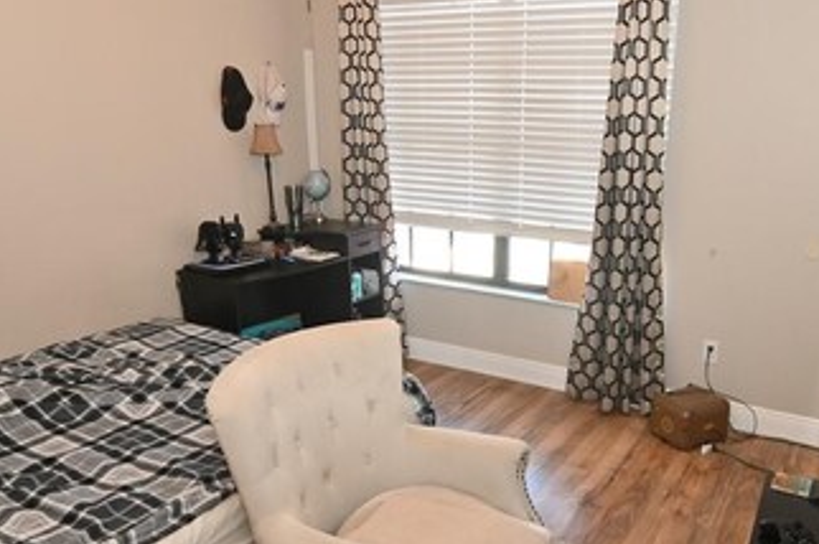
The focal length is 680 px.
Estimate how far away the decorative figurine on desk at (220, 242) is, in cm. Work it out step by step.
Edges: (196, 238), (245, 238)
Physical span ≈ 25.8 cm
Span in pixels = 245 - 196 = 49 px
Depth = focal length * physical span / span in pixels = 680 * 25.8 / 49 = 358.0 cm
